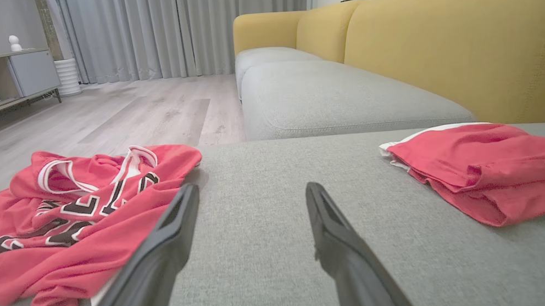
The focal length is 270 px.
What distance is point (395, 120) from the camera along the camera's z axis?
0.665 meters

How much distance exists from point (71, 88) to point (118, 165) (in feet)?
10.440

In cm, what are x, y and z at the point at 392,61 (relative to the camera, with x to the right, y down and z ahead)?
(49.2, -37.5, 115.8)

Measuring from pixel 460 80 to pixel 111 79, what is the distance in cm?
381.4

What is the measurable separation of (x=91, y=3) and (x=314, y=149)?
3.900m

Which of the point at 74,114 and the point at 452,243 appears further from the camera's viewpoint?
the point at 74,114

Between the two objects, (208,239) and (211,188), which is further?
(211,188)

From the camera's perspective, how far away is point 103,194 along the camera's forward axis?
0.786ft

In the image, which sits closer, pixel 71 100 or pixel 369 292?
pixel 369 292

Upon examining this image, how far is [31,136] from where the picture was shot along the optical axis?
164.3cm

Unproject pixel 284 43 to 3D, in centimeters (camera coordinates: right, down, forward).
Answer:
(11.9, -109.0, 274.5)

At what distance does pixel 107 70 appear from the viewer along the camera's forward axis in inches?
133.14

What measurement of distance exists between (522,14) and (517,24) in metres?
0.021

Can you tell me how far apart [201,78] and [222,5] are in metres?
0.914

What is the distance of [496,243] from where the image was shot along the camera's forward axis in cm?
22.5

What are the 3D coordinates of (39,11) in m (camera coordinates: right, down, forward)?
(-2.286, -1.403, 2.469)

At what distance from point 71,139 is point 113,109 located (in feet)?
2.148

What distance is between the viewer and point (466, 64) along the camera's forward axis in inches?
31.32

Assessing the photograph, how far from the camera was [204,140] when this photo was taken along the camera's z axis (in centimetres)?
149.3

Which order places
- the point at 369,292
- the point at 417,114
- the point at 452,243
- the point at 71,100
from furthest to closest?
the point at 71,100 > the point at 417,114 > the point at 452,243 > the point at 369,292

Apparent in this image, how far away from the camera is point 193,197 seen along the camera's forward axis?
9.2 cm

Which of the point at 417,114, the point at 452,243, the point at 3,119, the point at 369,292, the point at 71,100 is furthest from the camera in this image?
the point at 71,100

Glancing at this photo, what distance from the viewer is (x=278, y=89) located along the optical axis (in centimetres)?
91.7
